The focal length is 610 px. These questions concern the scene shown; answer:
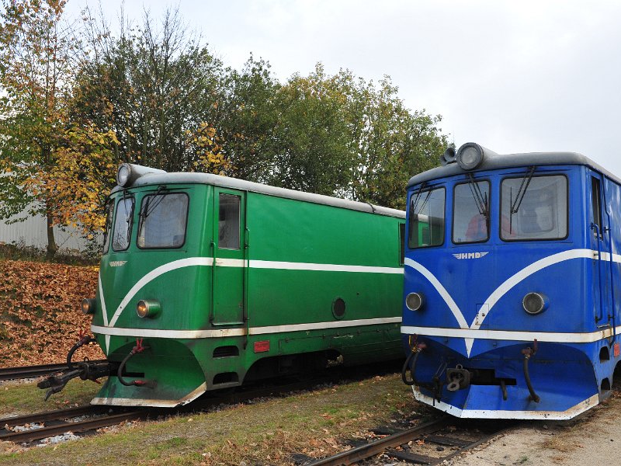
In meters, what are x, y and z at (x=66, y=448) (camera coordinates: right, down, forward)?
(-2.44, 2.16, 6.16)

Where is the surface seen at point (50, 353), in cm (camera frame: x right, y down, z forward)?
(-595, 276, 1409)

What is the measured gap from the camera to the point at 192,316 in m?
7.85

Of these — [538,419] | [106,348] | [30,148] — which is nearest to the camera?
[538,419]

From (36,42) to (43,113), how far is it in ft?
9.37

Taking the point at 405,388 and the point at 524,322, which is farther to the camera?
the point at 405,388

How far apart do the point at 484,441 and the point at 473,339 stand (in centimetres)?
118

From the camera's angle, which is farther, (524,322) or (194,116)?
(194,116)

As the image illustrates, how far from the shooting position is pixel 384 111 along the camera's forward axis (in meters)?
31.6

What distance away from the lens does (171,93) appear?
18180 millimetres

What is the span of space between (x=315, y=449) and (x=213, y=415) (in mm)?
2179

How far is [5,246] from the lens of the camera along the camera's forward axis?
805 inches

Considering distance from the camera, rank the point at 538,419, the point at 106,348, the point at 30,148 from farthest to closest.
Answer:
the point at 30,148, the point at 106,348, the point at 538,419

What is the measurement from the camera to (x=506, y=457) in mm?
5938

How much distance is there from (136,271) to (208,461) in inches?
133

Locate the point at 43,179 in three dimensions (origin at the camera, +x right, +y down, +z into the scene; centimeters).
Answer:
(-729, -145, 1684)

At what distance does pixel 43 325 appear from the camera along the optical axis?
49.5ft

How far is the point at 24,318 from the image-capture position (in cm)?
1498

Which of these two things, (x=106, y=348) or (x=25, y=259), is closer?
(x=106, y=348)

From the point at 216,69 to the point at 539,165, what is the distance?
15659mm

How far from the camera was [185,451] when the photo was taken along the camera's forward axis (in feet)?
19.7

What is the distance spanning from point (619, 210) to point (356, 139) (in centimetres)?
2272

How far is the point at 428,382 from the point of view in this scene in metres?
7.82
